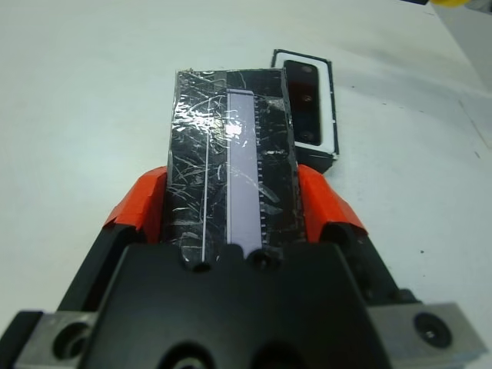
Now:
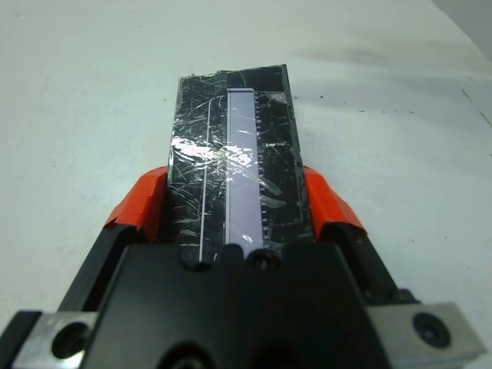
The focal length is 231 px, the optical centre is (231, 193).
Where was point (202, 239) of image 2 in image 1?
moved
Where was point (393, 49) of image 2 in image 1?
[408, 58]
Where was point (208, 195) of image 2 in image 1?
moved
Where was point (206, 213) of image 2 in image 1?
moved
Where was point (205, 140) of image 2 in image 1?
moved
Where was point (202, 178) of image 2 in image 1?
moved
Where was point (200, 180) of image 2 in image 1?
moved
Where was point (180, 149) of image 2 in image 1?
moved
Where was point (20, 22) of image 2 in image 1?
out of view
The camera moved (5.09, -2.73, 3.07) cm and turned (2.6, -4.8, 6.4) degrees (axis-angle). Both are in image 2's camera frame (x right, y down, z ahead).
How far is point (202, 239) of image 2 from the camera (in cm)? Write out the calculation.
Match in image 1: it moved, so can't triangulate
Depth ≈ 9.6 cm
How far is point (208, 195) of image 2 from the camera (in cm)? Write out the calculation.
Match in image 1: it moved, so can't triangulate
Depth ≈ 10.5 cm
